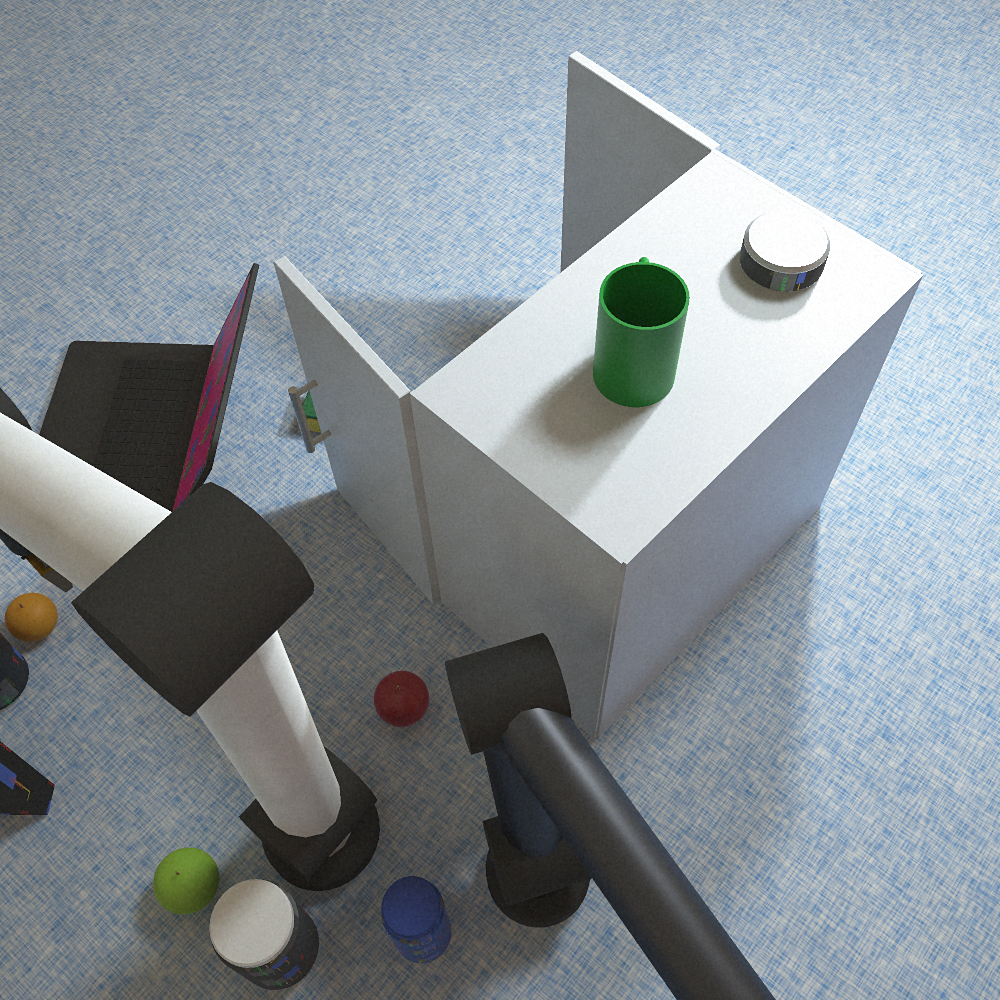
- d(the mug at pixel (637,351), the jar at pixel (416,919)): 1.9 ft
- depth to the laptop at pixel (148,407): 5.2 ft
- measured depth of the can at pixel (784,251): 3.5 ft
- the surface at (719,573) z-depth: 4.1 ft
- lens-to-jar at pixel (416,919) distance: 3.5 ft
- the surface at (305,502) camera distance: 4.9 ft
- distance from camera to the mug at pixel (637,351): 3.1 ft
- camera-to-surface at (227,798) distance: 4.2 ft
